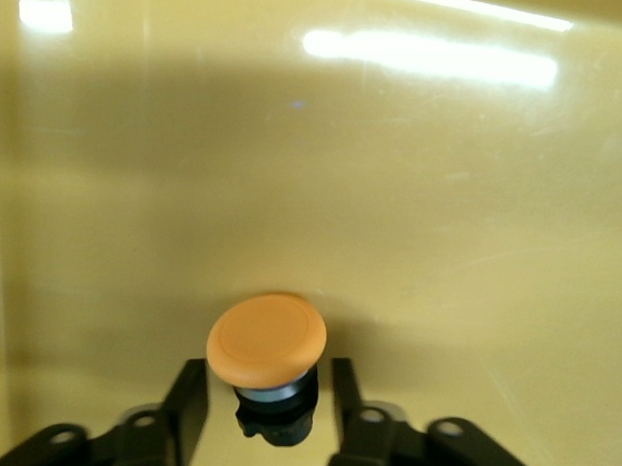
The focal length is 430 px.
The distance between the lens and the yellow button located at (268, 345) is 0.132 metres.
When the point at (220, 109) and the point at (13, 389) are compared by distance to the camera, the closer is the point at (220, 109).
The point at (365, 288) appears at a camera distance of 0.154 metres.
